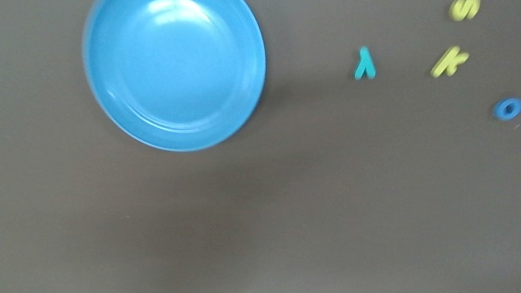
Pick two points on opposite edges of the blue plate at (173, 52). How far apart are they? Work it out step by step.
Actual size ≈ 19.5 cm
Opposite edges: (95, 95), (253, 16)
Size in pixels = √((253 − 95)² + (95 − 16)²) = 177 px
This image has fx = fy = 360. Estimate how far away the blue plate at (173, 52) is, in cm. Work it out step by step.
Distance = focal length × actual size / size in pixels = 360 × 19.5 / 177 = 39.7 cm
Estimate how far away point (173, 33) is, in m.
0.40
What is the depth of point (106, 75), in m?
0.41
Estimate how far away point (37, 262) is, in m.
0.54
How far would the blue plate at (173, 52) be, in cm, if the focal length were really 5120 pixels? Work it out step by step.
Distance = focal length × actual size / size in pixels = 5120 × 19.5 / 177 = 564.1 cm
